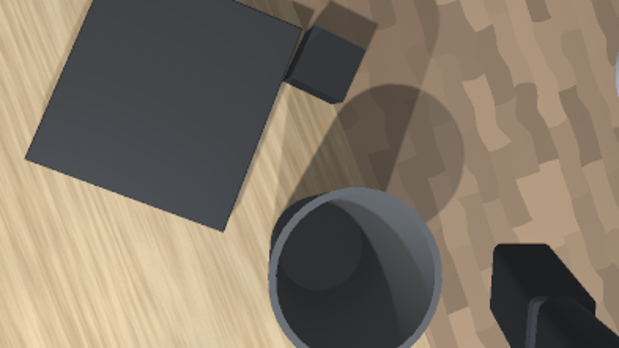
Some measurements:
How far away is the block at (x=325, y=65) from the hand's fingertips?
A) 14 cm
B) 9 cm
C) 21 cm
C
Move the jaws to point at the cup at (x=353, y=277): how far each way?
A) 4 cm right, 10 cm up
B) 4 cm left, 10 cm down
C) 4 cm right, 10 cm down
D) 4 cm left, 10 cm up
C
Is the box at (x=164, y=93) on the left or right of the gripper as seen in the photo?
A) left
B) right
A
Should the TCP slide left or right to align with the point at (x=459, y=188)?
A) right
B) left
A
